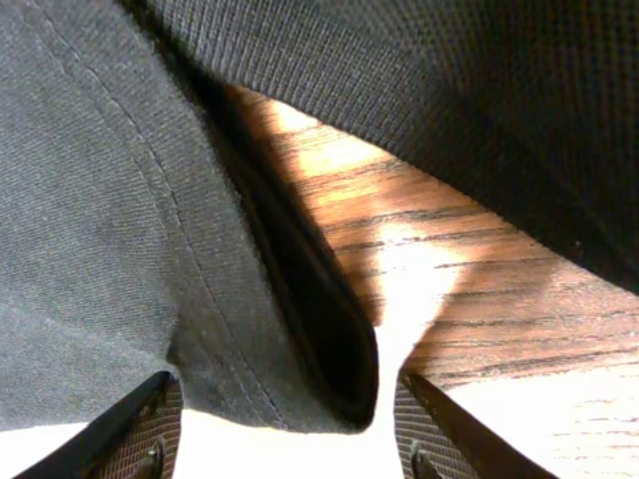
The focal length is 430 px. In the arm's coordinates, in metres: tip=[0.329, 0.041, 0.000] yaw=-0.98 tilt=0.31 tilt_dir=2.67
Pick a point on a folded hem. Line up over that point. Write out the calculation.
Folded hem: at (290, 334)
Going straight down, the gripper lands at: (285, 396)
Offset right in the picture ≈ 0.003 m
Offset up in the picture ≈ 0.026 m
Picture right, in the arm's axes = (cos(yaw), sin(yaw)) = (cos(-0.98), sin(-0.98)) = (0.557, -0.830)
Picture up, in the arm's axes = (-sin(yaw), cos(yaw)) = (0.830, 0.557)
Move = offset right · picture right + offset up · picture up = 0.003 · (0.557, -0.830) + 0.026 · (0.830, 0.557) = (0.023, 0.012) m
Target = tip + move = (0.329, 0.041) + (0.023, 0.012) = (0.352, 0.053) m
Length of the move = √(0.023² + 0.012²) = 0.026 m
Lined up before the move (within 0.02 m)? 0.026 ≥ 0.02, so no
